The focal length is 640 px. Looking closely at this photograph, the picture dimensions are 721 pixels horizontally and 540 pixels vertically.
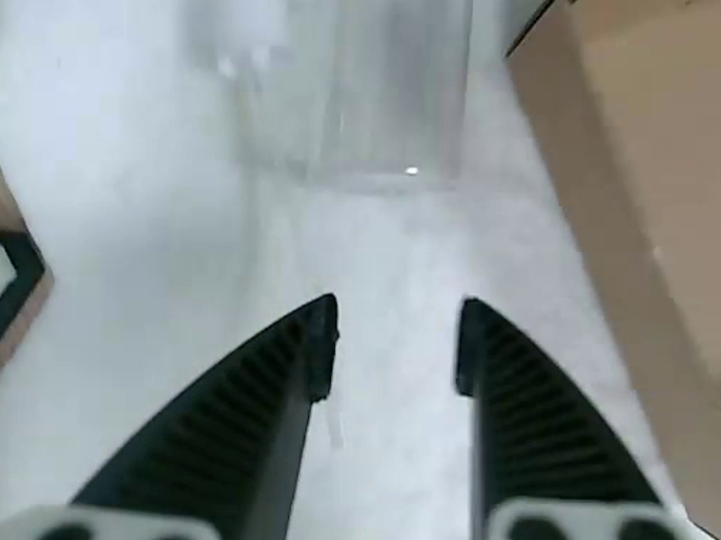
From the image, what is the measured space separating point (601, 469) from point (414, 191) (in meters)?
0.127

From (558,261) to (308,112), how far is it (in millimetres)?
93

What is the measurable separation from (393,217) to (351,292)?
2.7 centimetres

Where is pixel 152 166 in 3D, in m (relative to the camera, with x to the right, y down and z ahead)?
(-0.063, -0.031, 0.198)

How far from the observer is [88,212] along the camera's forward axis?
19.7 centimetres

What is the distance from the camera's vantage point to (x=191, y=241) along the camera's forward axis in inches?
7.83

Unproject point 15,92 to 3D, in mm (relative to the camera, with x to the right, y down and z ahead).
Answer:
(-103, -53, 197)

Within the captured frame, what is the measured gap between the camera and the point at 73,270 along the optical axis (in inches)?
7.74

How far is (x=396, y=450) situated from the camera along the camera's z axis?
0.201 meters

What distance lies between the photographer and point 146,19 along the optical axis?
0.198 metres

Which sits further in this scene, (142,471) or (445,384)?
(445,384)

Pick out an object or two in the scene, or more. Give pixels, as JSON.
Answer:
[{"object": "clear plastic bottle", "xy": [363, 37]}]

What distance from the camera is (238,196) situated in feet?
0.657

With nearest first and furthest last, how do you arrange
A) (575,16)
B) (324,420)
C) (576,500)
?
(576,500) < (575,16) < (324,420)

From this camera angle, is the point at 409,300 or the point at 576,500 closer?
the point at 576,500

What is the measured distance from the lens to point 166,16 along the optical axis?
198 millimetres

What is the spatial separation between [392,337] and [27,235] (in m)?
0.113

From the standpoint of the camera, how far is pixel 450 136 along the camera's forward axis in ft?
0.669
